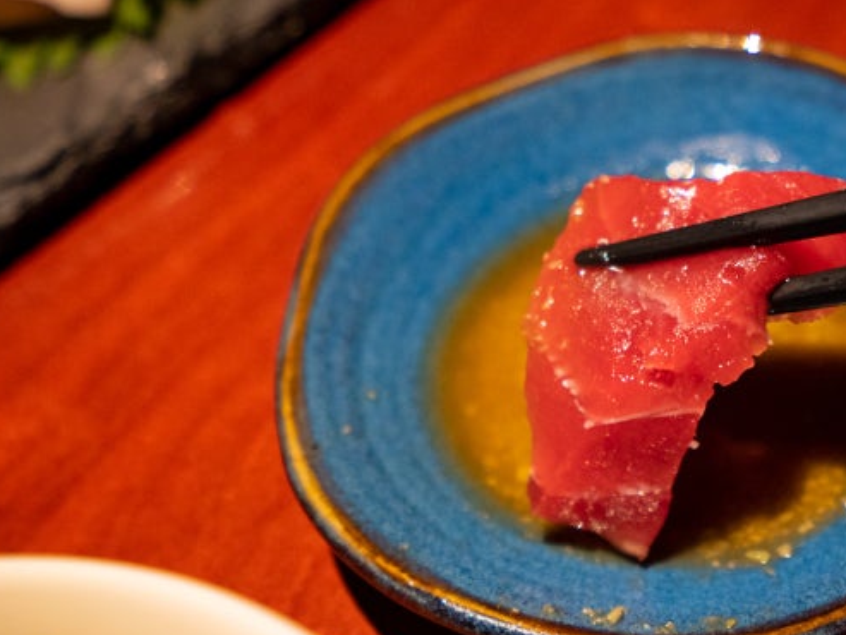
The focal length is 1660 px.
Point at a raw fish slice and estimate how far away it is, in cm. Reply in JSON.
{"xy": [652, 344], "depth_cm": 18.7}
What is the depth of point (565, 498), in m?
0.187
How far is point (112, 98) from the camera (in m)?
0.255
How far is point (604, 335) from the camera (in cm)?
18.9
